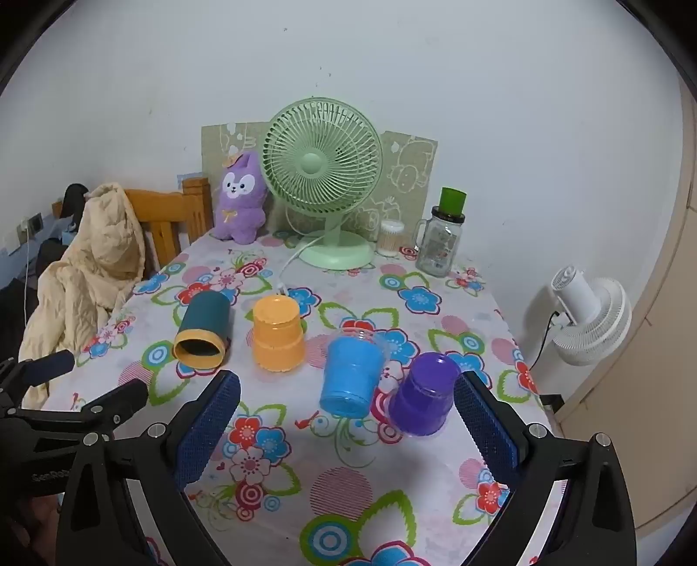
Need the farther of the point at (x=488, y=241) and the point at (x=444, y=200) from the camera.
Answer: point at (x=488, y=241)
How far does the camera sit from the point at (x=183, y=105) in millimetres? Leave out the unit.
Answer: 481
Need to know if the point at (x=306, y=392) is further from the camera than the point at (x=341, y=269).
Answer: no
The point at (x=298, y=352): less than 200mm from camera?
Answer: no
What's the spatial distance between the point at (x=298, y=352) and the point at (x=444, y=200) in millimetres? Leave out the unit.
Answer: 403
